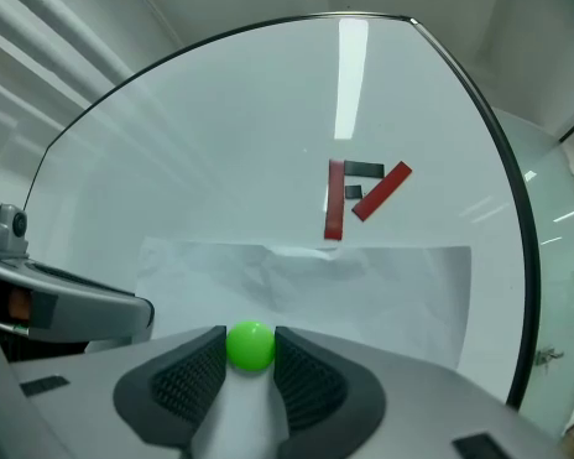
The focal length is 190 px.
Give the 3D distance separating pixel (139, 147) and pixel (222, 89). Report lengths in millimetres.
122 mm
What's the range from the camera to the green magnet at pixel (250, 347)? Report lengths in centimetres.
10.6 cm
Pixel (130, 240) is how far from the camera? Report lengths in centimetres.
13.6 cm
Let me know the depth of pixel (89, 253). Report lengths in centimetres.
14.2 cm
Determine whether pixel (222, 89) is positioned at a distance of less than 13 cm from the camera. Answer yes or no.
no
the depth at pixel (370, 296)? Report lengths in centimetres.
10.4 cm
